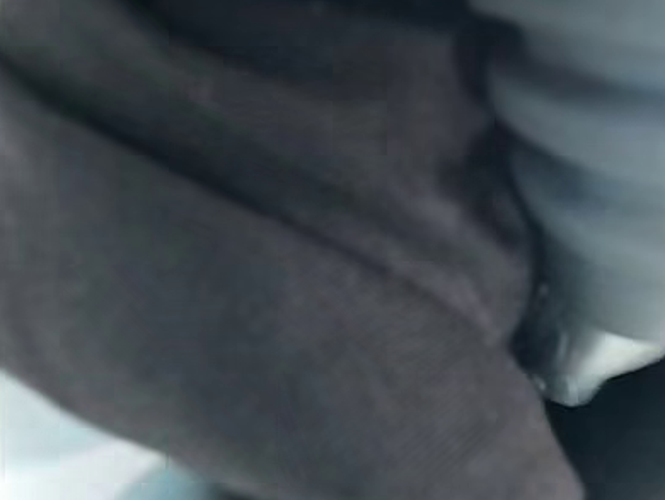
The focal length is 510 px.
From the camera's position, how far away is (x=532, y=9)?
62mm

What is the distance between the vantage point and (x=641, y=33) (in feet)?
0.223

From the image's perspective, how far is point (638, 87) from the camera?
7.3 centimetres

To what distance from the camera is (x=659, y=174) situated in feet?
0.214
